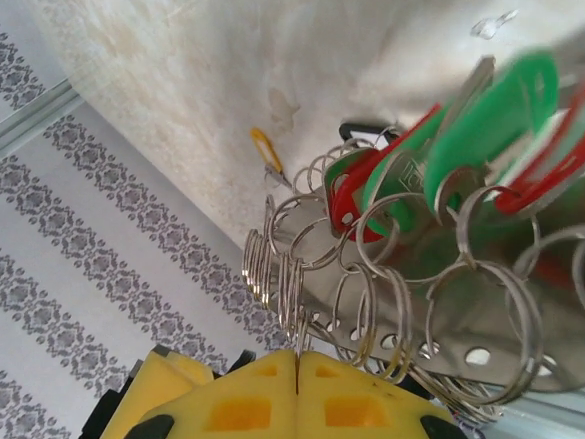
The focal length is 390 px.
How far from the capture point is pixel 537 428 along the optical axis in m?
0.375

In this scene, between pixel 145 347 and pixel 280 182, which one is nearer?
pixel 280 182

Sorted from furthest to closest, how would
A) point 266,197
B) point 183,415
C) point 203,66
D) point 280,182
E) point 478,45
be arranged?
1. point 266,197
2. point 280,182
3. point 203,66
4. point 478,45
5. point 183,415

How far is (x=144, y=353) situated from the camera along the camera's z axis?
748 millimetres

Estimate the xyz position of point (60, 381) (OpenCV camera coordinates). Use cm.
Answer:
(-42.0, 29.4, 70.7)

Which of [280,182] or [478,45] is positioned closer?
[478,45]

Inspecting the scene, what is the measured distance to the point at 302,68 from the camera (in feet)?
0.746

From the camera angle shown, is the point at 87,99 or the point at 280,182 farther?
the point at 87,99

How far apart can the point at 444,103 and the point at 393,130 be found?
0.039m

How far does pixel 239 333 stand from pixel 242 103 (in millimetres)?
582

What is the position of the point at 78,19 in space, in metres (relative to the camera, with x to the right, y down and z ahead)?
(-0.241, -0.225, 0.442)

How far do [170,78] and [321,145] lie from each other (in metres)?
0.192

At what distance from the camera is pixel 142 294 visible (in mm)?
772

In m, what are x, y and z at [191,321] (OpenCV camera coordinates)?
(-0.200, 0.202, 0.780)

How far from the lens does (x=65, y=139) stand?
31.74 inches

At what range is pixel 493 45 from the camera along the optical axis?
14.0cm

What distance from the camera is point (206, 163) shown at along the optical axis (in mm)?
507

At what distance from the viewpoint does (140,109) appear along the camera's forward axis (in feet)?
1.762

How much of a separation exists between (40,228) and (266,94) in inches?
26.79

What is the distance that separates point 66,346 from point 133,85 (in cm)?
51.8

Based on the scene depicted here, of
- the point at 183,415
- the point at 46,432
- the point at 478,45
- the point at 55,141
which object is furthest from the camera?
the point at 55,141

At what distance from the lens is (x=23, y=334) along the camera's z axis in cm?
71.2

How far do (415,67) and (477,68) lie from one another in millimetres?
32
